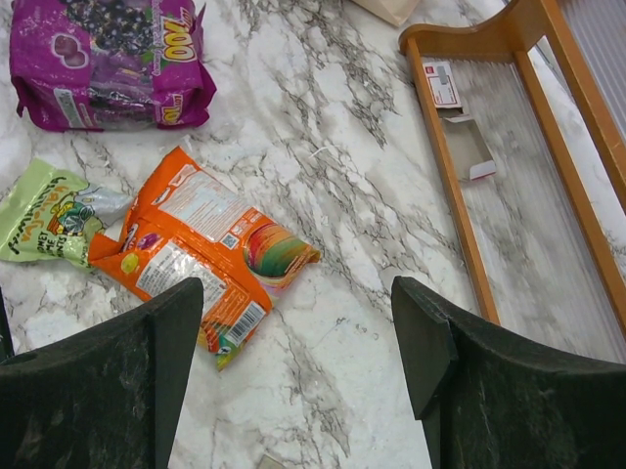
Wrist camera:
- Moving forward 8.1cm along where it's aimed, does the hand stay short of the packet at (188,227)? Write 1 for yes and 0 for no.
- 1
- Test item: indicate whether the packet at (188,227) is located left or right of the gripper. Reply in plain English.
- Pretty sure it's left.
